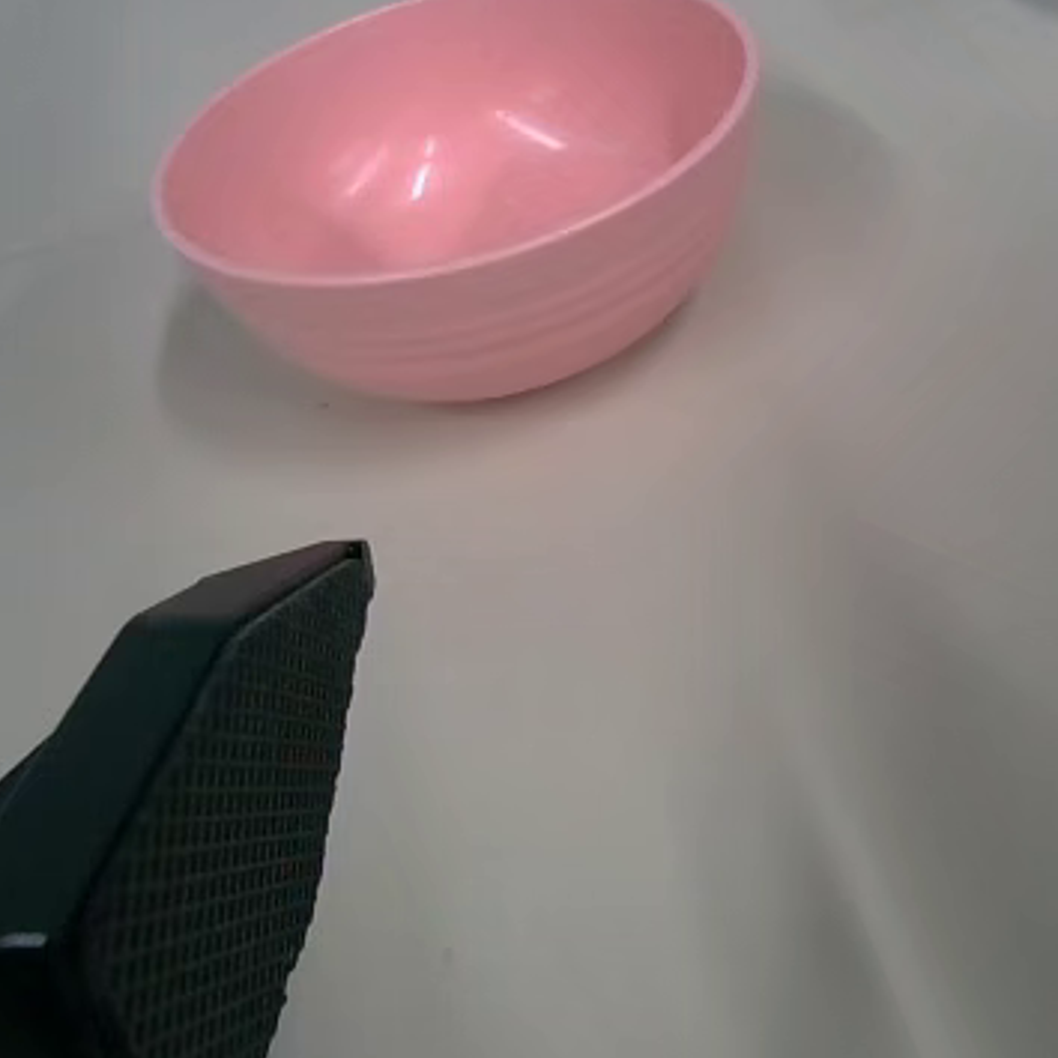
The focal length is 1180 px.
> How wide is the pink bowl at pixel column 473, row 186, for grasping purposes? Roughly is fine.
12 cm
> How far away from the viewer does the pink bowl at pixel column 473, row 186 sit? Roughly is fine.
32 cm
